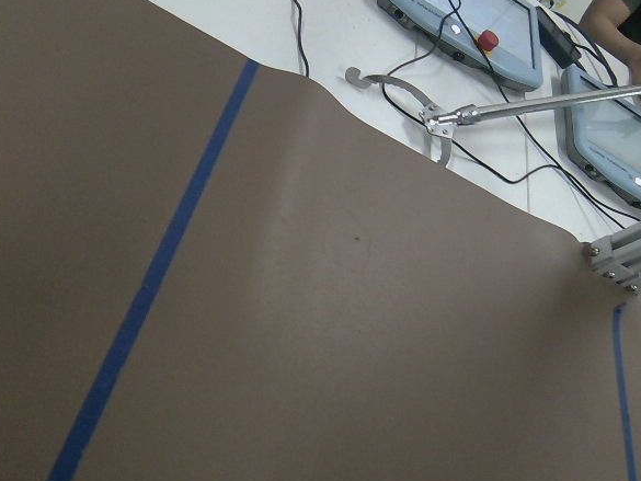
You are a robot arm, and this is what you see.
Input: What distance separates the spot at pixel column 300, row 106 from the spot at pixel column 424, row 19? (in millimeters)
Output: 400 millimeters.
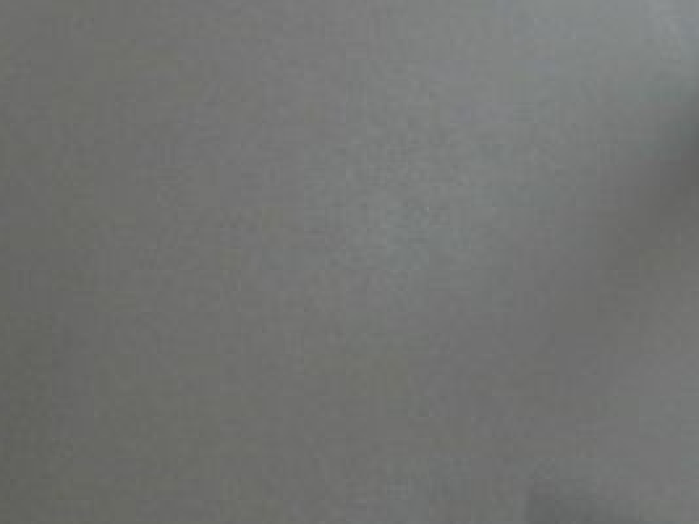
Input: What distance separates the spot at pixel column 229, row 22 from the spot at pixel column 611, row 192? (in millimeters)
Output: 138 millimeters.
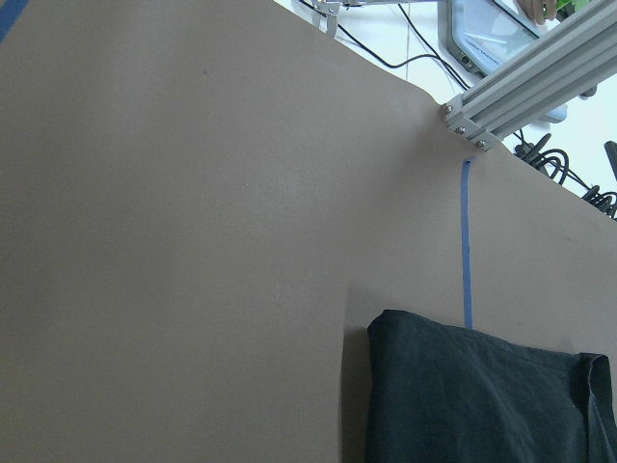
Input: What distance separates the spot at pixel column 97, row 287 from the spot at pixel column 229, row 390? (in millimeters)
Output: 96 millimeters.
